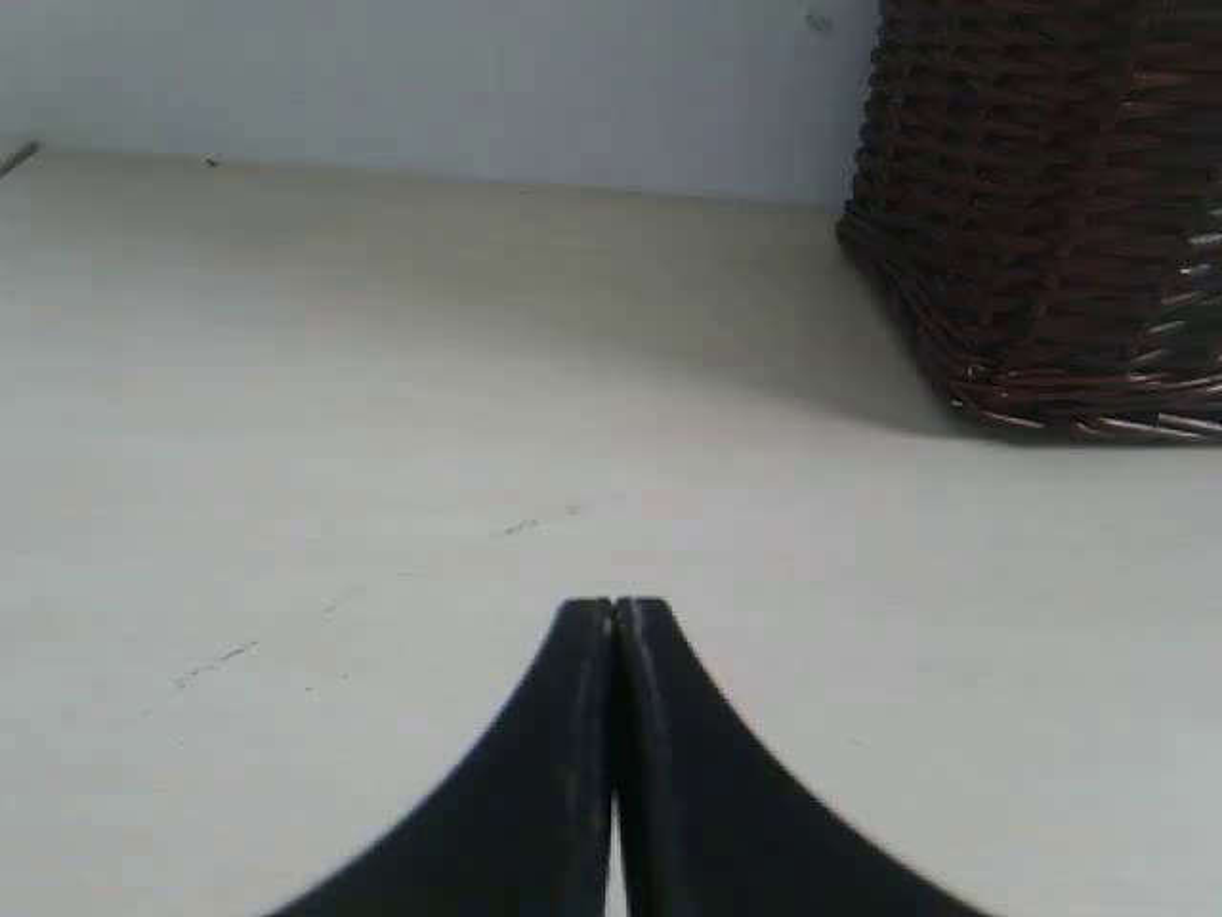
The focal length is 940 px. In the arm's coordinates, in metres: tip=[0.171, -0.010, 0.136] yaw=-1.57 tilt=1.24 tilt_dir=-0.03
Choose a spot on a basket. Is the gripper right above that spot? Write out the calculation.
Basket: at (1049, 213)
Going straight down, the gripper lands: below the image
Gap right in the image ≈ 0.194 m
Gap up in the image ≈ 0.298 m
Image right, in the arm's axes = (cos(yaw), sin(yaw)) = (cos(-1.57), sin(-1.57)) = (0.001, -1.000)
Image up, in the arm's axes = (-sin(yaw), cos(yaw)) = (1.000, 0.001)
Move = gap right × image right + gap up × image up = 0.194 × (0.001, -1.000) + 0.298 × (1.000, 0.001) = (0.298, -0.194) m
New position = tip + move = (0.171, -0.010) + (0.298, -0.194) = (0.469, -0.204) m
Distance to move = √(0.298² + (-0.194)²) = 0.356 m
Lined up (within 0.02 m)? 0.356 ≥ 0.02, so no
